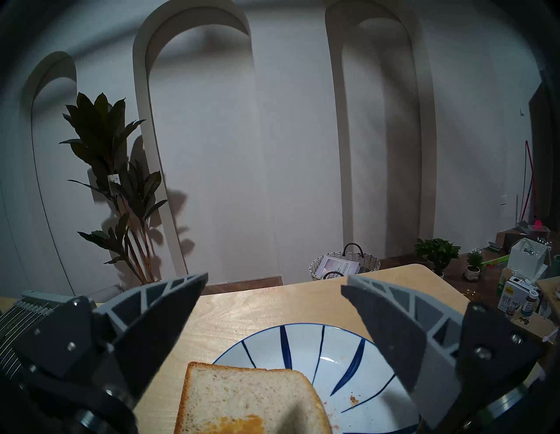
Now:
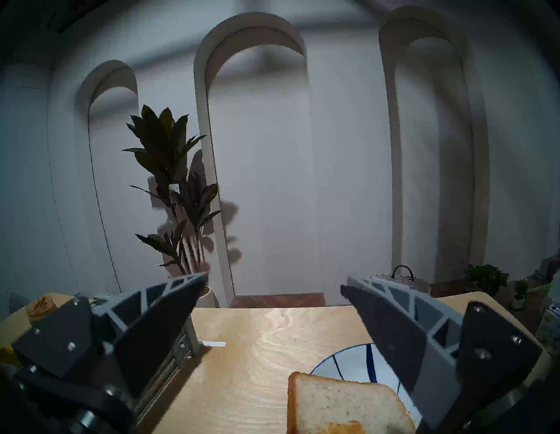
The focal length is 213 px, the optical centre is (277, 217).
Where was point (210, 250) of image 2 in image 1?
[159, 243]
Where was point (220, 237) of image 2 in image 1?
[170, 229]
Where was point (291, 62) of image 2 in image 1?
[235, 42]
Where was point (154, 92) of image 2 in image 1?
[93, 80]
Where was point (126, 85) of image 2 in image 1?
[68, 75]
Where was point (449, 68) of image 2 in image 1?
[397, 48]
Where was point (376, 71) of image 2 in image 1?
[322, 51]
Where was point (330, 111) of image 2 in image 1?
[276, 92]
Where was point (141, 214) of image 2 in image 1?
[84, 210]
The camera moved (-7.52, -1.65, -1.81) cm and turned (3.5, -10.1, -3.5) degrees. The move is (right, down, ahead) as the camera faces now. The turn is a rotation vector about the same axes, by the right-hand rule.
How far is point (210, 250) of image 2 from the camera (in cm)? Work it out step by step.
Match in image 1: (159, 243)
Lens distortion: small
Corrected for the turn = (159, 243) rotated by (-3.5, 10.1, 3.5) degrees = (202, 248)
Disparity in x = 202 − 210 = -8 px, too small to triangulate
Estimated depth ≈ 163.1 cm
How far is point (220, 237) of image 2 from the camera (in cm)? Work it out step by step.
Match in image 1: (170, 229)
Lens distortion: small
Corrected for the turn = (170, 229) rotated by (-3.5, 10.1, 3.5) degrees = (212, 236)
Disparity in x = 212 − 220 = -8 px, too small to triangulate
Estimated depth ≈ 170.5 cm
